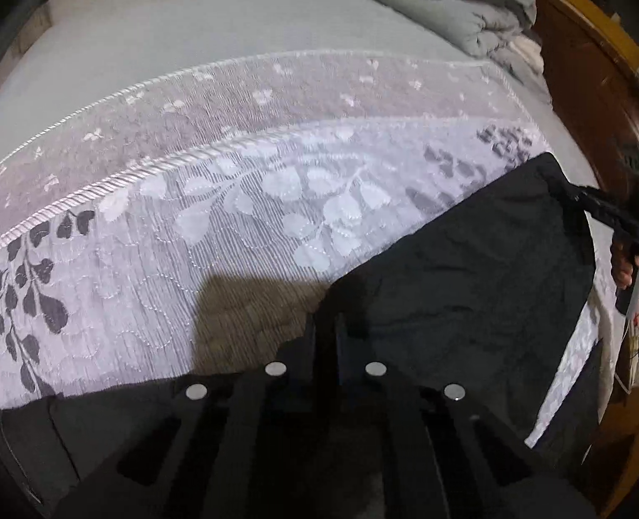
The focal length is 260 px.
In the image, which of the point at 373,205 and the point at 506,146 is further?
the point at 506,146

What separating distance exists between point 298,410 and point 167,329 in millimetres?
80

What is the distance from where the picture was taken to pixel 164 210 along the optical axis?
5.05 inches

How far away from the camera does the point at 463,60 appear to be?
33.8 centimetres

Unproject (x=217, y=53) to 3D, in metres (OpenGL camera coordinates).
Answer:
(-0.114, 0.225, -0.196)

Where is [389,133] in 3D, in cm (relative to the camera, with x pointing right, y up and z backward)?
(6.0, 10.9, -19.6)

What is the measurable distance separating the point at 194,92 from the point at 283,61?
0.10m

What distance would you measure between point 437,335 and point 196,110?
0.24m

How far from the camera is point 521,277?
0.17 metres

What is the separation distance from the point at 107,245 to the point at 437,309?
0.683 ft

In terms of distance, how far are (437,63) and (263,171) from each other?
0.39m

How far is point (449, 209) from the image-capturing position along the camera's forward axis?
17.8 centimetres

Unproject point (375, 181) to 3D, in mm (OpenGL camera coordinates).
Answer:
(39, 54, -170)

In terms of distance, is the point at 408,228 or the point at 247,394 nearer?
the point at 247,394

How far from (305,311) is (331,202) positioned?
68 mm

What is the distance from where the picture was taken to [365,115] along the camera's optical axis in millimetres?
198

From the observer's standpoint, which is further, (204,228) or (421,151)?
(421,151)

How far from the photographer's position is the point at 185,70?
178 millimetres

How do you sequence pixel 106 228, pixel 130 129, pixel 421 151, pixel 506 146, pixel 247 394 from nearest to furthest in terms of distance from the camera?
pixel 247 394, pixel 106 228, pixel 130 129, pixel 421 151, pixel 506 146

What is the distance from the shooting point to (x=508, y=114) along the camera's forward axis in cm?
29.8

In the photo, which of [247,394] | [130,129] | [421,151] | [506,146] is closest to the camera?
[247,394]

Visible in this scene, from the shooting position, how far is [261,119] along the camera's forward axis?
0.17m

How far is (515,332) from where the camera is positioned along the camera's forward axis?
151 mm
